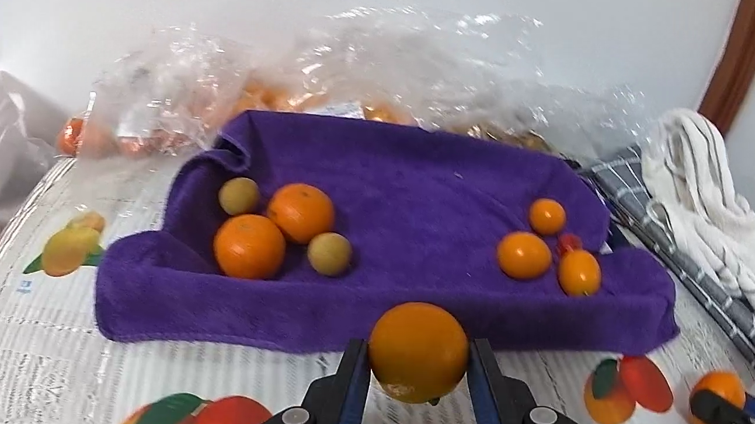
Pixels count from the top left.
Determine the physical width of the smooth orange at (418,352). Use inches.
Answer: 1.2 inches
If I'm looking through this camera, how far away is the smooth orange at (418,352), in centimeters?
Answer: 10.3 centimeters
